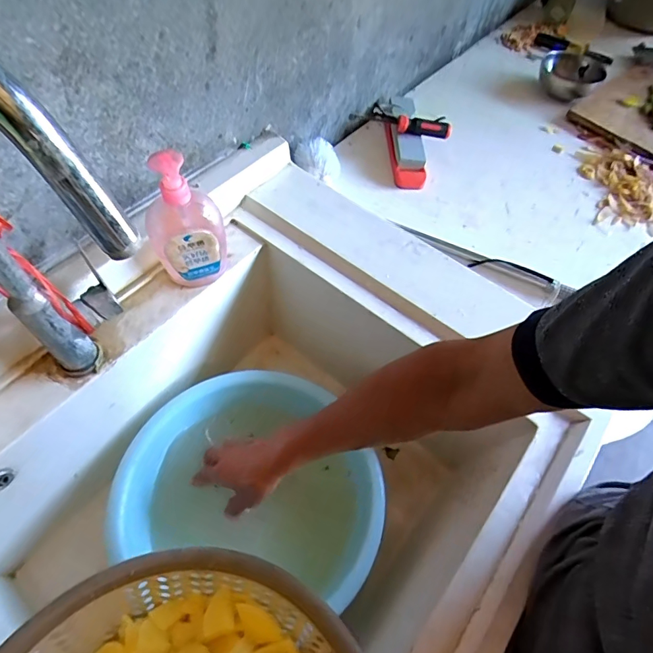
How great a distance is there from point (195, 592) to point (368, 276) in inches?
16.33

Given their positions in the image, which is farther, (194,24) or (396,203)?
(396,203)

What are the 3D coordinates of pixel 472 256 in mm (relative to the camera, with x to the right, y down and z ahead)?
(245, -118, 731)

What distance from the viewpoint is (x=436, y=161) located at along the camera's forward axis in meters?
0.85

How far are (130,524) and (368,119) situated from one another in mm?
792

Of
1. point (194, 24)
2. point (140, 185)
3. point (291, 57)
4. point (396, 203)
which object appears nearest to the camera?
point (194, 24)

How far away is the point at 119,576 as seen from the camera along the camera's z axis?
1.158ft

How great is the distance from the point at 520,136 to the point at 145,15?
0.77 meters

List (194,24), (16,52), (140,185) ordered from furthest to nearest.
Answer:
(140,185)
(194,24)
(16,52)

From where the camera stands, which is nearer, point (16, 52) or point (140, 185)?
point (16, 52)

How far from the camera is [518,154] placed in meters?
0.87

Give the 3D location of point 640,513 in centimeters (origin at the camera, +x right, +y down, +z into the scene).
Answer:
(22.9, 13.7, 31.9)

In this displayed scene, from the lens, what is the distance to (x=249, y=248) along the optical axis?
0.65m

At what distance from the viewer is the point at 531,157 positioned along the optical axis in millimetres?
877

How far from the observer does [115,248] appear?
0.25 m

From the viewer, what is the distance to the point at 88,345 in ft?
1.65

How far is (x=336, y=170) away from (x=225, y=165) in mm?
209

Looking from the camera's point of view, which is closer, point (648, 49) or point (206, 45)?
point (206, 45)

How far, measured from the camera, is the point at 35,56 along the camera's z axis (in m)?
0.40

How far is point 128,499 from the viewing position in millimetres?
551

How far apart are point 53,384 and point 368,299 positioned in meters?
0.40

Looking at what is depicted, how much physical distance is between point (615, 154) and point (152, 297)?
3.054 ft

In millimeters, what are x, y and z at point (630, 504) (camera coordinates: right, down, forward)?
(232, 136, 332)
